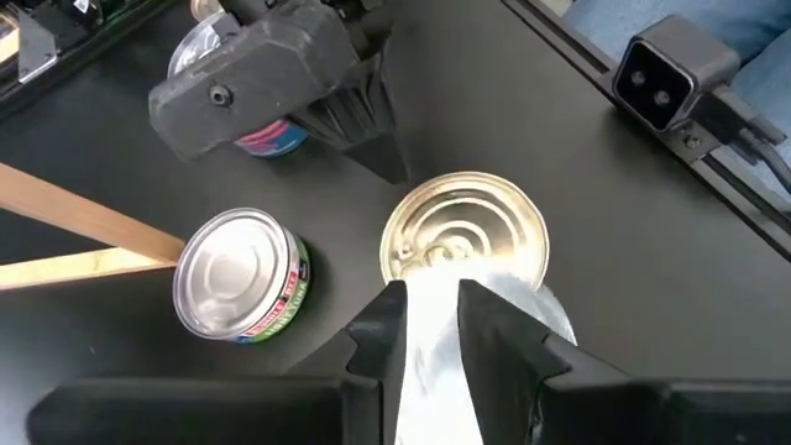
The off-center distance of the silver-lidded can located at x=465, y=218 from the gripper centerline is 1.0 inches right.
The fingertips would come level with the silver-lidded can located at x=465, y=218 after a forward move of 4.3 inches.
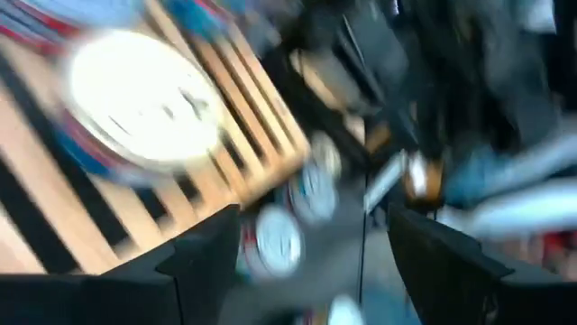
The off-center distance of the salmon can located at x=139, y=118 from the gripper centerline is 3.4 inches left.
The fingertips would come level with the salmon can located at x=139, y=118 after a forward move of 1.9 inches.
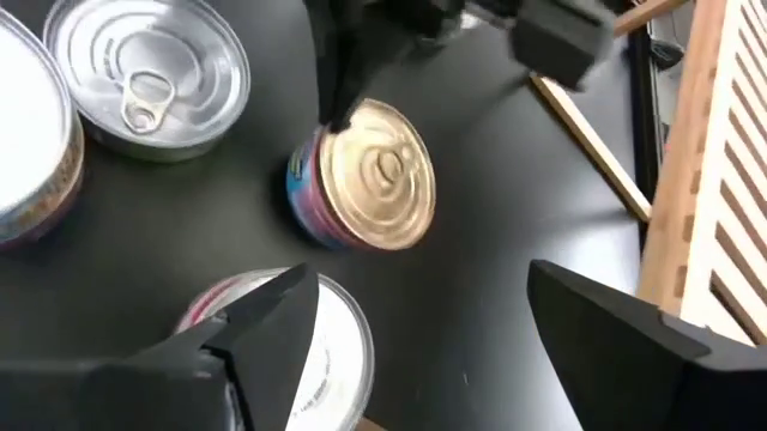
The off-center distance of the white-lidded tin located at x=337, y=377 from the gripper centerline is 1.2 inches left.
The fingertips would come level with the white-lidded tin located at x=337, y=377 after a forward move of 1.8 inches.
